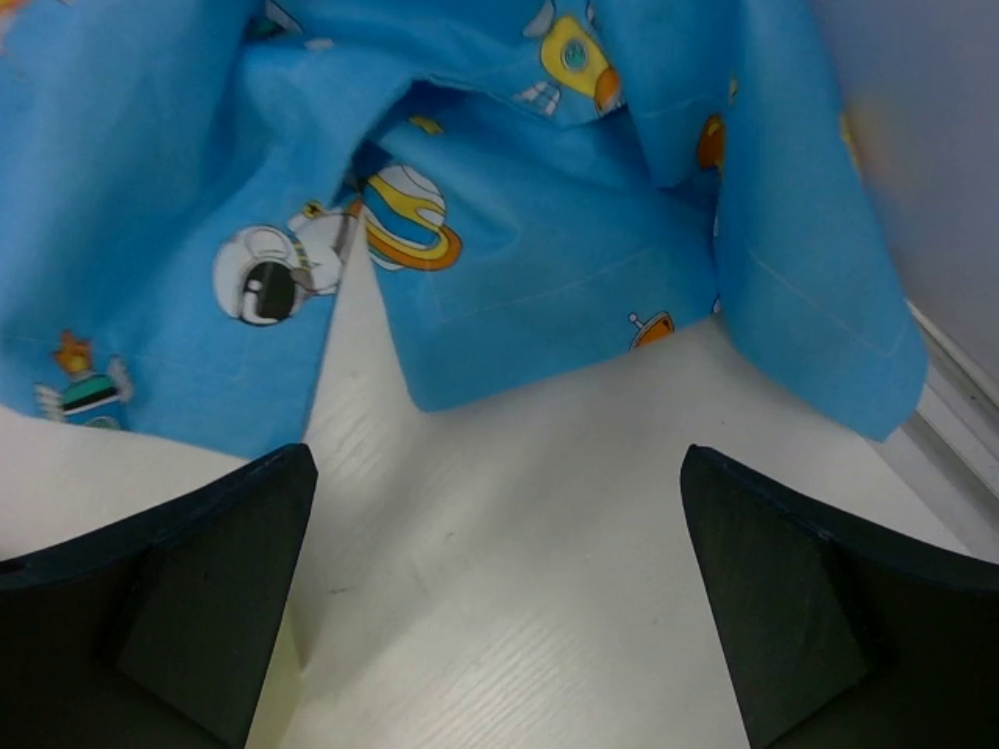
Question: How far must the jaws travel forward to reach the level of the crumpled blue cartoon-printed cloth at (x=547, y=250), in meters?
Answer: Around 0.082 meters

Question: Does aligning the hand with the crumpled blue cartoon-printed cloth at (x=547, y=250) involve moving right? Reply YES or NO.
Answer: YES

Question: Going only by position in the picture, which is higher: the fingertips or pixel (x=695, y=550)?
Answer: The fingertips

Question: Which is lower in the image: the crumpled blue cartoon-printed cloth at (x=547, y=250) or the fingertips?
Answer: The fingertips

